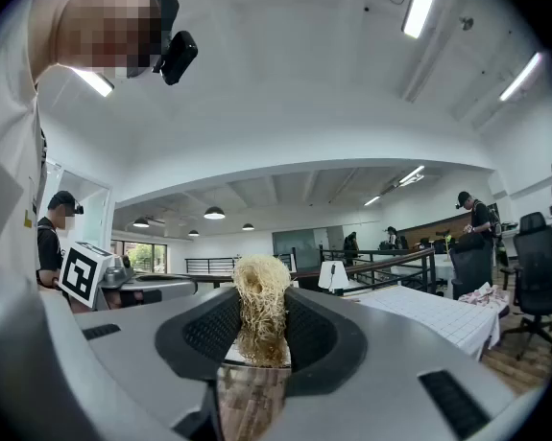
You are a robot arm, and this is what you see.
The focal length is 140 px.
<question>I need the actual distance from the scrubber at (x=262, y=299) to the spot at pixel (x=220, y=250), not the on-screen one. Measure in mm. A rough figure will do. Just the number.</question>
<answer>4889</answer>
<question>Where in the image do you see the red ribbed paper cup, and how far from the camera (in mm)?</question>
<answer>no red ribbed paper cup in view</answer>
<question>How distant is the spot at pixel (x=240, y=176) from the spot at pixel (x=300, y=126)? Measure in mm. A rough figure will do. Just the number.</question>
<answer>737</answer>
